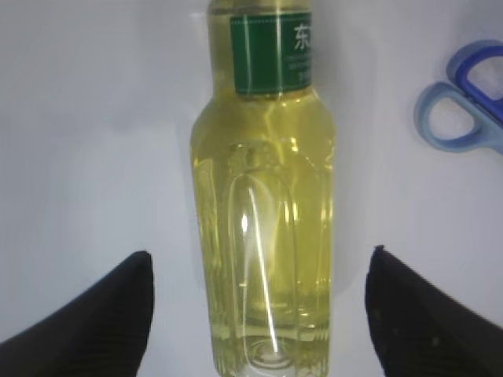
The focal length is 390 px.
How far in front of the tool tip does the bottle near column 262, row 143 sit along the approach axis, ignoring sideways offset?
It's 3.5 cm.

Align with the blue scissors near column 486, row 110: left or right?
That's right.

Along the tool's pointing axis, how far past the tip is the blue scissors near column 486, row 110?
Around 7.5 cm forward.

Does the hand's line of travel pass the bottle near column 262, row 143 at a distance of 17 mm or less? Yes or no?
no

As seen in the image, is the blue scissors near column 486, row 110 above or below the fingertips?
The blue scissors near column 486, row 110 appears above the fingertips in the image.

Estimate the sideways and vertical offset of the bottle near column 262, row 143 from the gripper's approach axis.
The gripper should go 0.2 cm right and 3.3 cm up.

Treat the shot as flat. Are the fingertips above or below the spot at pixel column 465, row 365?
The fingertips appear above the spot at pixel column 465, row 365 in the shot.

